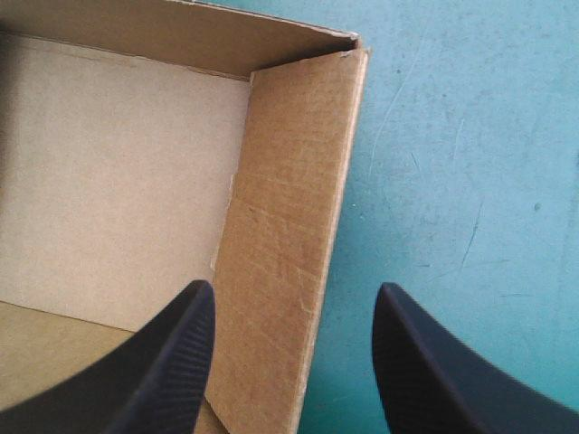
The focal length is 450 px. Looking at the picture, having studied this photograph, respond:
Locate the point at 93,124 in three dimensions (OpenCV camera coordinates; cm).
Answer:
(-12.6, -4.6, 29.1)

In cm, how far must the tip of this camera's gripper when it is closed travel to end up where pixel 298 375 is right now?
6.4

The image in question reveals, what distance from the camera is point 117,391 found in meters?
0.070

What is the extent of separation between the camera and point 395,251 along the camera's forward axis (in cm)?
27.6

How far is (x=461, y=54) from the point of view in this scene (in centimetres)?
27.0

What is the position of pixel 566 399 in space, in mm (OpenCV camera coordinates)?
(166, 121, 268)

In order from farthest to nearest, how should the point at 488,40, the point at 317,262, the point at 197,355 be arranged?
the point at 488,40
the point at 317,262
the point at 197,355

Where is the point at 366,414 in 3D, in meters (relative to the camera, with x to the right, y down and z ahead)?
(0.048, 0.135, 0.278)

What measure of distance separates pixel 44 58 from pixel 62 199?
92 millimetres

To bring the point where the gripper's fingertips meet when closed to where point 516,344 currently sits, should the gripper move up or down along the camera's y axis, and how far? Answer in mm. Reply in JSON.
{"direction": "down", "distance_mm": 57}

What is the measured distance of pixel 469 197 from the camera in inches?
10.69

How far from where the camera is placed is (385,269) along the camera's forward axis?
0.276 meters

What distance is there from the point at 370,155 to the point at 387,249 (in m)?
0.059

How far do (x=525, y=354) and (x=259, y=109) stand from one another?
0.701 ft

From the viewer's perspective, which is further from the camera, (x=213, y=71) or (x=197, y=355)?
(x=213, y=71)

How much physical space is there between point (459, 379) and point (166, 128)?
0.248 m

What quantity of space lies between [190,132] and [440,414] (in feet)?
0.791

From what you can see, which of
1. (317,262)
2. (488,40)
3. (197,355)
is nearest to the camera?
(197,355)

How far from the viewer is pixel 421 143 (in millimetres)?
273

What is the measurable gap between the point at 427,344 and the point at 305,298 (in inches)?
3.65

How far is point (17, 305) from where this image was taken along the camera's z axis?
29.6cm

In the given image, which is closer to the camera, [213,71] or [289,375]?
[289,375]

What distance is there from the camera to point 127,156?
289mm

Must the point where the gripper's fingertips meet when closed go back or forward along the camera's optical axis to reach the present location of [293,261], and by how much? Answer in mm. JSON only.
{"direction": "forward", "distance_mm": 66}

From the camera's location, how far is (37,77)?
29.3 cm

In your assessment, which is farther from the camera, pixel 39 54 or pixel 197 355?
pixel 39 54

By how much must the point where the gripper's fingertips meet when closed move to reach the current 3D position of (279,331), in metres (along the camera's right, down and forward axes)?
(-0.005, 0.025, 0.068)
